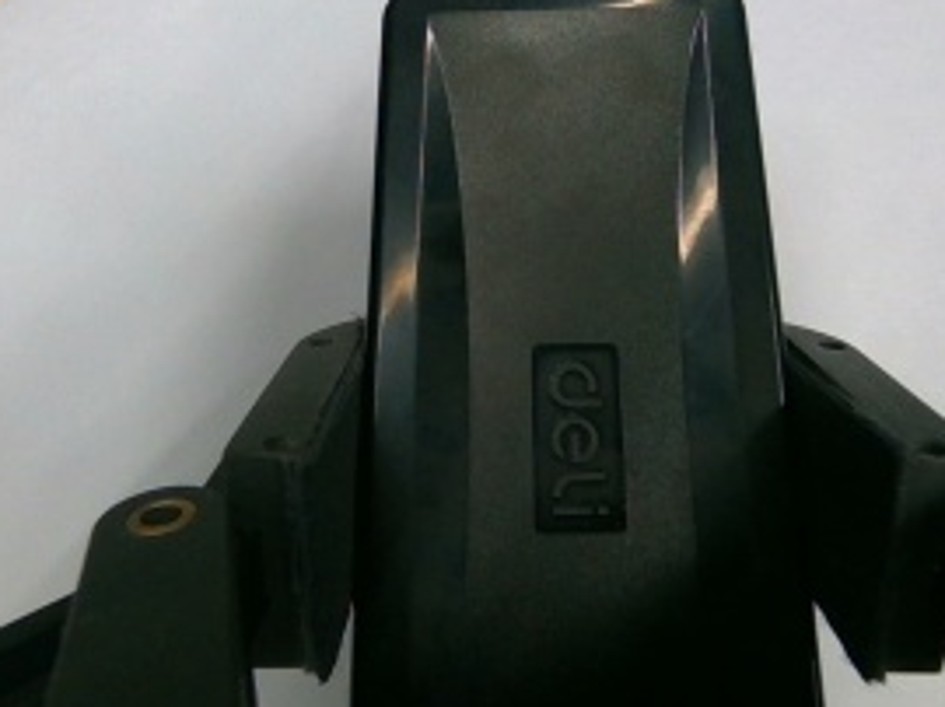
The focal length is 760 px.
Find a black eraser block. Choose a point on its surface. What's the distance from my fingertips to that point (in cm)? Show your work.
Where the fingertips would meet: pixel (565, 379), depth ≈ 11.4 cm
Black eraser block: pixel (572, 344), depth ≈ 8.2 cm
Ahead = object depth - fingertip depth = 8.2 - 11.4 = -3.2 cm
Right of the fingertips ≈ -0.2 cm
Down from the fingertips ≈ -0.6 cm
Distance = √(ahead² + right² + down²) = √((-3.2)² + (-0.2)² + (-0.6)²) = 3.3 cm
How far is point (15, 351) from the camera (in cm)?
14.5
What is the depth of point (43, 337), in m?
0.146
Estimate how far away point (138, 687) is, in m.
0.047
